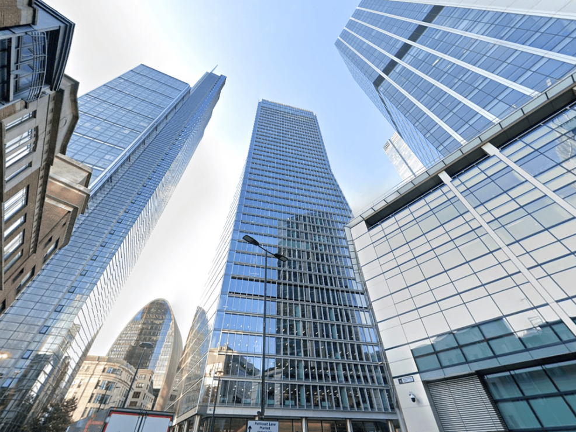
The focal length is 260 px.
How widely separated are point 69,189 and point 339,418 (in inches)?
1913

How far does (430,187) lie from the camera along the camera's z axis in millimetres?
25013

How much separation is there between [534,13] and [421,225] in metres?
39.5

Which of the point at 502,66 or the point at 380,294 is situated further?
the point at 502,66

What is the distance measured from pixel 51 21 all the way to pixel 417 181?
96.7ft

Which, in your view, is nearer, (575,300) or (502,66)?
(575,300)

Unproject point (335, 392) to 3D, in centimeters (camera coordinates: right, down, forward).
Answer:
(770, 2848, 4230)

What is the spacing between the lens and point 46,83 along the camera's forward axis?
1715 centimetres

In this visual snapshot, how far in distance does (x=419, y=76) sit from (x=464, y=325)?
5449 cm

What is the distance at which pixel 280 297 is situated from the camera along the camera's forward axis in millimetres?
52859

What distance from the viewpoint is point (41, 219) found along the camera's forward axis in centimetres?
2654

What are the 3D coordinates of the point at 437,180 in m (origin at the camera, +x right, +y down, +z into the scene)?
(14.12, -3.33, 24.85)

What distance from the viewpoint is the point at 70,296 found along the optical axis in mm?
63274

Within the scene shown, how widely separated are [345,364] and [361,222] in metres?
31.0

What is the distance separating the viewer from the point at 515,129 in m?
21.4

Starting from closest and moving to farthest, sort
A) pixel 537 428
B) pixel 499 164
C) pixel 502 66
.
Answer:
pixel 537 428 → pixel 499 164 → pixel 502 66

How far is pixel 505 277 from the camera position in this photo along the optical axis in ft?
53.5

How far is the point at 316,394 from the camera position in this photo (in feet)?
136

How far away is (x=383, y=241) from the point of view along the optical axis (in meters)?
25.1

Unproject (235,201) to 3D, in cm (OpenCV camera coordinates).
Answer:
(-1448, -410, 7233)

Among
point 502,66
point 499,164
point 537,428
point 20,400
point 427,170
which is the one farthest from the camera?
point 20,400

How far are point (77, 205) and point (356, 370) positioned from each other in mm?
49476

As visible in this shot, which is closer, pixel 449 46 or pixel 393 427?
pixel 393 427
